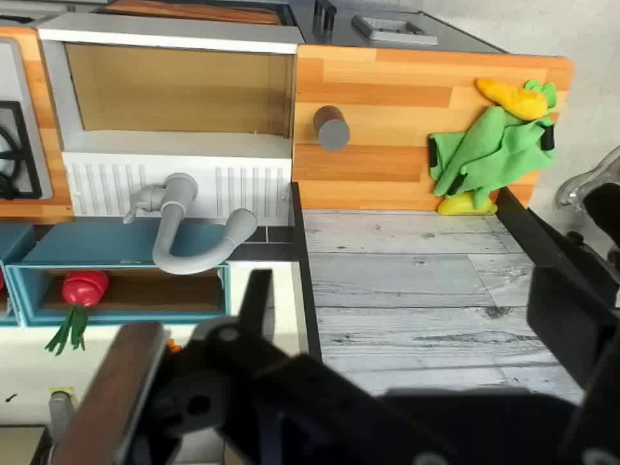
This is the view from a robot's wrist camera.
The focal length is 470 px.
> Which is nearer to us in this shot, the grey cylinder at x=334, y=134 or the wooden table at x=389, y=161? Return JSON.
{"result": "grey cylinder"}
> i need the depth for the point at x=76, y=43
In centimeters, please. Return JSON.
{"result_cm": 68.6}
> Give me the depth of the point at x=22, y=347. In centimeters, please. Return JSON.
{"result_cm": 91.7}
